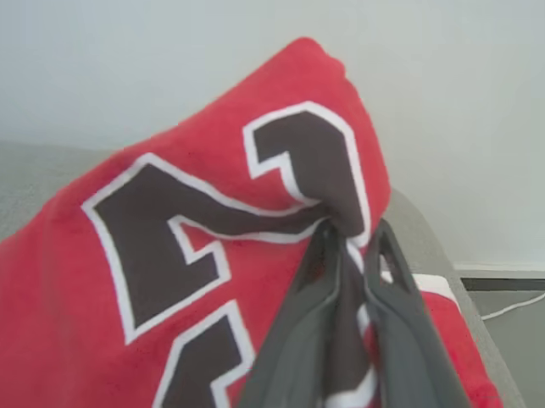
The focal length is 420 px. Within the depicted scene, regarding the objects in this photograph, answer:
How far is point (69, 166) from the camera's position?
29.5 centimetres

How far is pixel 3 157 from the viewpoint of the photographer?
28.7 centimetres

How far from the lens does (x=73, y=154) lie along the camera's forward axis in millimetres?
302

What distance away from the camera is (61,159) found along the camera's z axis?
0.967 ft
